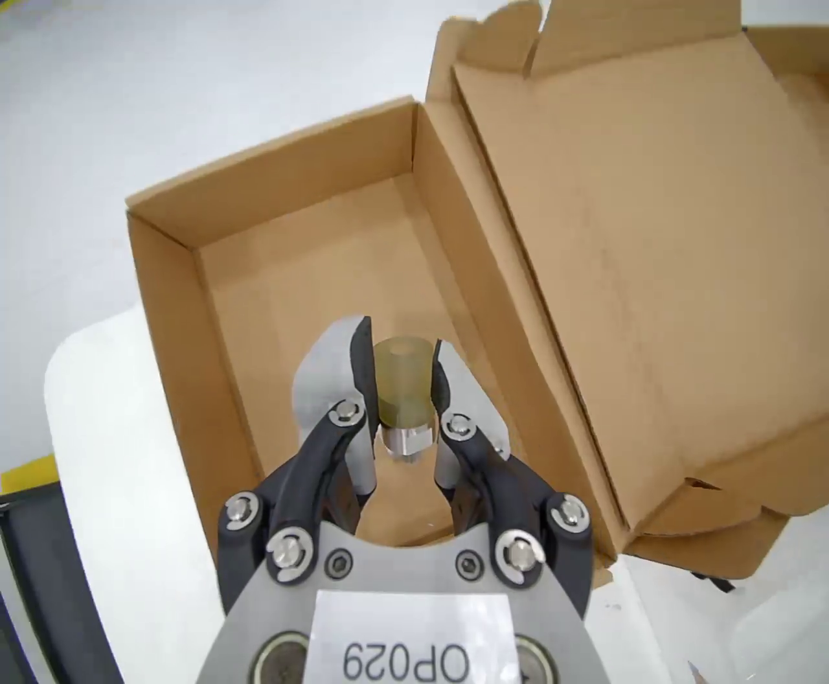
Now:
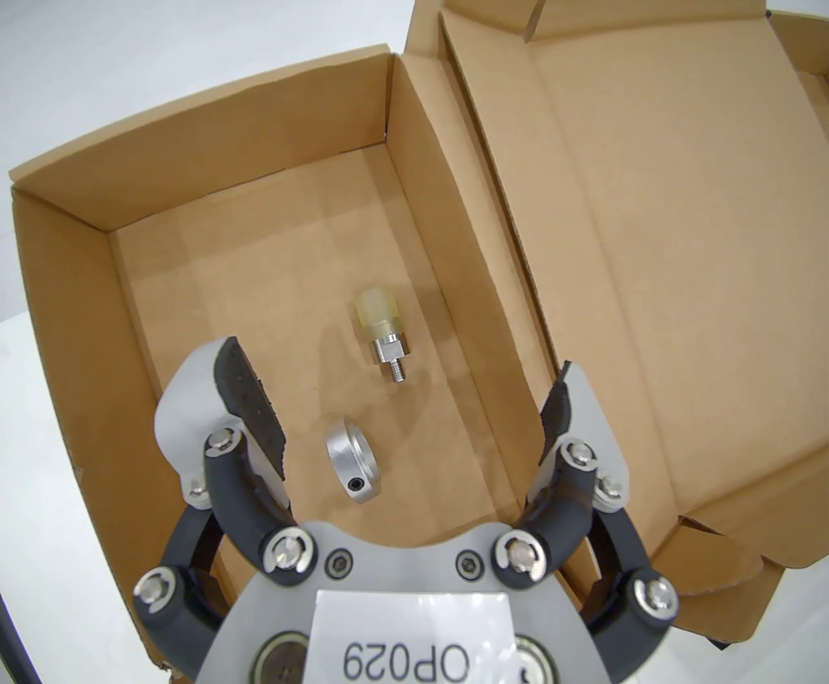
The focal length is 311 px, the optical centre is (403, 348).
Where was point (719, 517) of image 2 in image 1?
[721, 477]
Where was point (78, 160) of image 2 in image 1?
[181, 194]
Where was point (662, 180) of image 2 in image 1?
[648, 184]
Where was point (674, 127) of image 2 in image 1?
[658, 139]
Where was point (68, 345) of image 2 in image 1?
[172, 333]
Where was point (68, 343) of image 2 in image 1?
[172, 332]
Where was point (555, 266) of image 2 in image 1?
[553, 260]
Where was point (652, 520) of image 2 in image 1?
[656, 481]
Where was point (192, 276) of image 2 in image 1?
[259, 283]
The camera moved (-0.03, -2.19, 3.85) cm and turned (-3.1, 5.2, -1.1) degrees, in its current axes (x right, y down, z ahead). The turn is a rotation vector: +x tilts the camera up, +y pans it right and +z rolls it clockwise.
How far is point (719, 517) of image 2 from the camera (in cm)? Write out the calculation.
Same point in image 1: (721, 477)
Lens distortion: too large to triangulate
Depth by eye ≈ 16.4 cm
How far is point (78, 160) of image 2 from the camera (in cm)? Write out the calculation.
Same point in image 1: (181, 194)
Lens distortion: too large to triangulate
Depth by eye ≈ 13.9 cm
